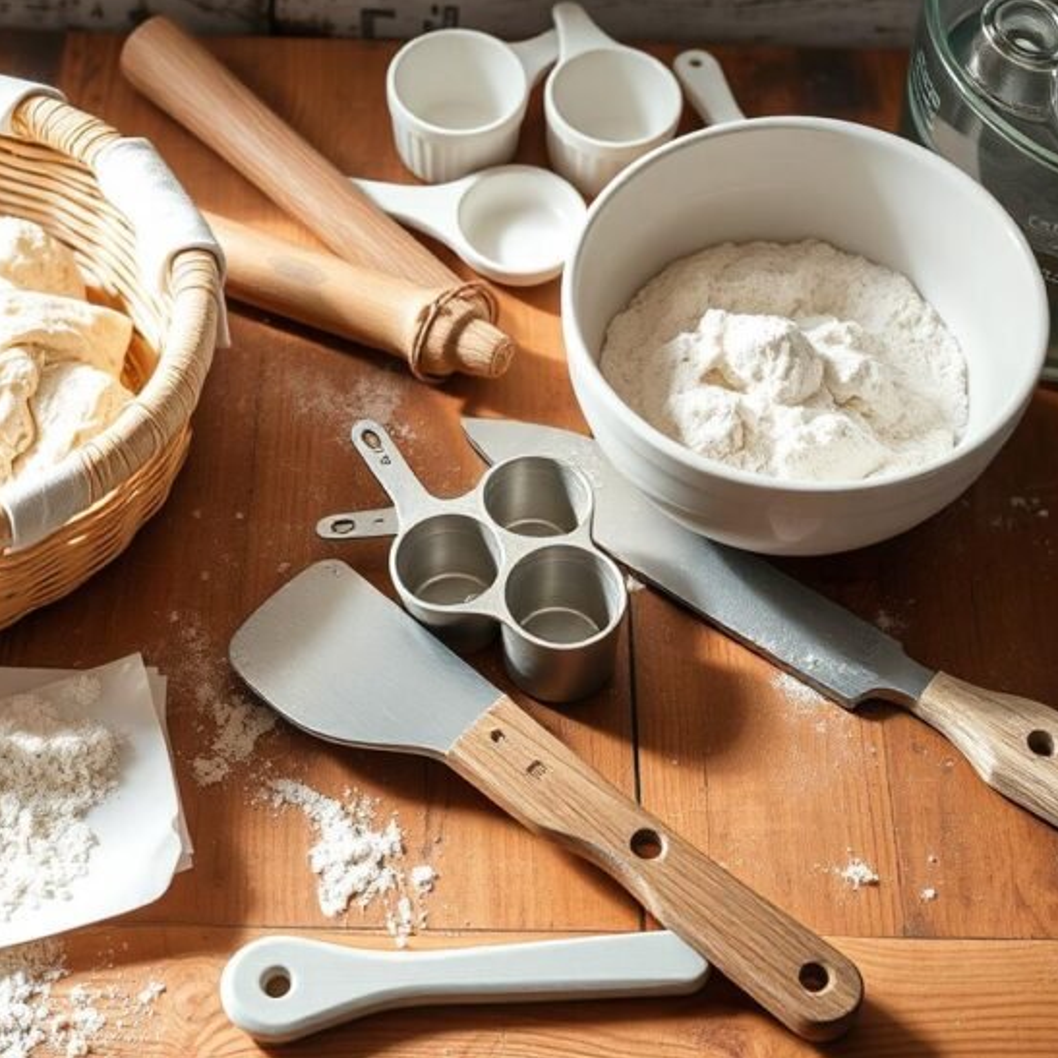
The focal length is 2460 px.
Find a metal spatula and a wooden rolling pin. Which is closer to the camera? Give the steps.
Metal spatula: at (527, 776), depth ≈ 86.1 cm
Wooden rolling pin: at (314, 207), depth ≈ 103.3 cm
Comparison: 86.1 < 103.3
Closer: metal spatula
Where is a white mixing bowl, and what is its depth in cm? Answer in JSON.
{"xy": [838, 213], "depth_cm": 97.1}
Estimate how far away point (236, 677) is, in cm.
91.2
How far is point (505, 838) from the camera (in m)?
0.882
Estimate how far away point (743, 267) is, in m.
0.969
